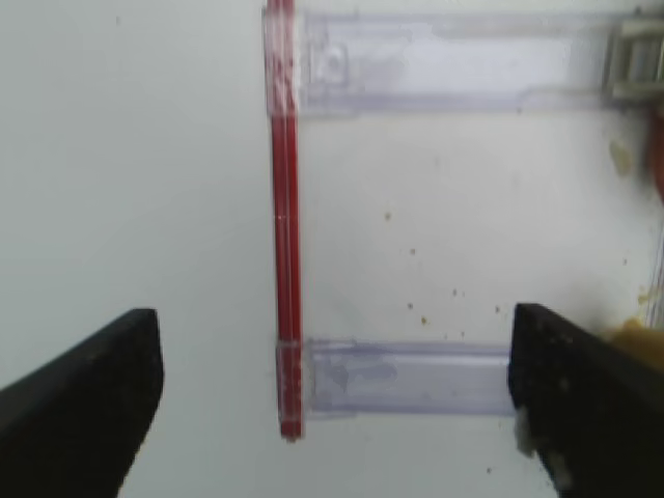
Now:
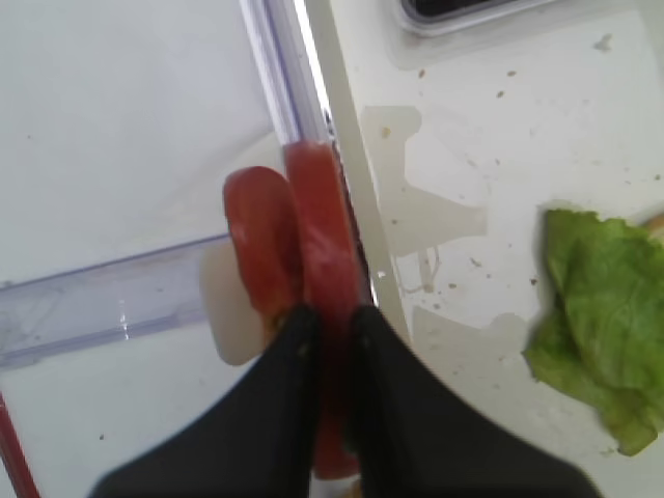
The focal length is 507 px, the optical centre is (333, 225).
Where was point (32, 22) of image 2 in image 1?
out of view
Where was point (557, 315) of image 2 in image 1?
out of view
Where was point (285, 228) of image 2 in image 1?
out of view
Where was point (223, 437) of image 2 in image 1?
on the gripper
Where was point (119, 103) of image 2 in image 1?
out of view
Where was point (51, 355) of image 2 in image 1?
[368, 116]
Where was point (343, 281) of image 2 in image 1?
moved
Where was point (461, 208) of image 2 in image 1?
out of view
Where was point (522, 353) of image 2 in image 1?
out of view
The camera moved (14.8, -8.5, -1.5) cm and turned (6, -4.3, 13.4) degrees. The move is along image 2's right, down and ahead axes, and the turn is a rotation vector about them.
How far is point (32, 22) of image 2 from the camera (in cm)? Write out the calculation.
Match in image 1: out of view, so can't triangulate
Depth by eye ~ 20.0 cm
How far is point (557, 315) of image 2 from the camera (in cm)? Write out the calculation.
Match in image 1: out of view, so can't triangulate
Depth by eye ~ 20.0 cm
